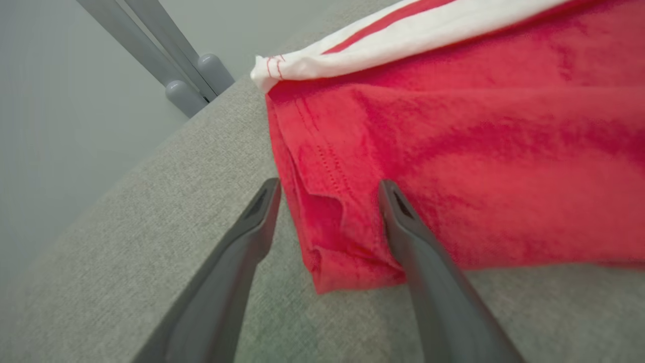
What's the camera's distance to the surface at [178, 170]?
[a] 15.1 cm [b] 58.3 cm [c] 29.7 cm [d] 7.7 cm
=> a
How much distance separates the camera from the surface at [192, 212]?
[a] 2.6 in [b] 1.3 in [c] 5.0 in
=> c
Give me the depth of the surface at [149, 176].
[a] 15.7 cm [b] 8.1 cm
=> a
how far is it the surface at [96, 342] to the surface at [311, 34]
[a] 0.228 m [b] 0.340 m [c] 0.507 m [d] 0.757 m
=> a
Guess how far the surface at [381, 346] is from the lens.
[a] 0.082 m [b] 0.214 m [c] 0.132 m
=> a
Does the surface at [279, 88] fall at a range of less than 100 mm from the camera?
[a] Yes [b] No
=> b
